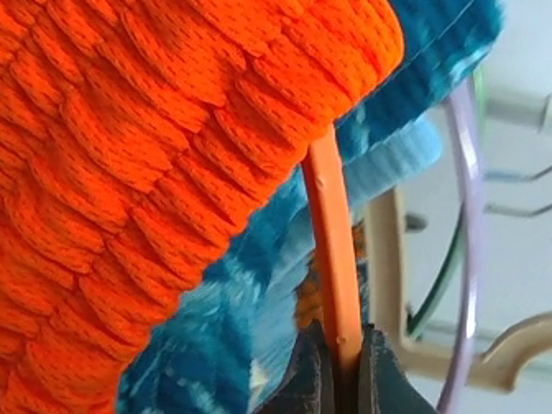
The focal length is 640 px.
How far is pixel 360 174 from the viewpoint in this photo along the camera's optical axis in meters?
0.21

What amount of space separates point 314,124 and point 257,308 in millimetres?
132

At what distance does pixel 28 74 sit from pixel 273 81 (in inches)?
1.62

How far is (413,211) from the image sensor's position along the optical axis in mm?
390

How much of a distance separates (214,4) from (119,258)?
0.05 m

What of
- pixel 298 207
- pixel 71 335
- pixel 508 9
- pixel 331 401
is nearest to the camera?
pixel 331 401

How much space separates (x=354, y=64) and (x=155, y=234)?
1.75 inches

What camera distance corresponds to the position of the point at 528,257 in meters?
0.60

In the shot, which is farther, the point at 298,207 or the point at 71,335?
the point at 298,207

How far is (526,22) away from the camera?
500 mm

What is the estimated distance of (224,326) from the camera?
0.22 metres

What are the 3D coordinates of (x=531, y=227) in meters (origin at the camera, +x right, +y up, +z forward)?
(0.243, -0.019, 0.588)

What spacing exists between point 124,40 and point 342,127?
80 millimetres

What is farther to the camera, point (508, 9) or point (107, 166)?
point (508, 9)

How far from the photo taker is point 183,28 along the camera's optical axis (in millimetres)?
105

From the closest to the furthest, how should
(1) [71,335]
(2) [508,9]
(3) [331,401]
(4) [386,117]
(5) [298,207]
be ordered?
(3) [331,401], (1) [71,335], (4) [386,117], (5) [298,207], (2) [508,9]

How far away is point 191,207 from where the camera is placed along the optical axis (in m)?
0.11

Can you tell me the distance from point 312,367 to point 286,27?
0.06 m

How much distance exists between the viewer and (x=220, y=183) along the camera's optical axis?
0.11 m

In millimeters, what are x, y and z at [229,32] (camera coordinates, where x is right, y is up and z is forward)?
(-7, 27, 104)

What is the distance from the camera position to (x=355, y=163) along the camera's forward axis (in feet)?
0.68

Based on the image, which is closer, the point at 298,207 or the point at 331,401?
the point at 331,401

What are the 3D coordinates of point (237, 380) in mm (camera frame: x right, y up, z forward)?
(-13, -60, 220)
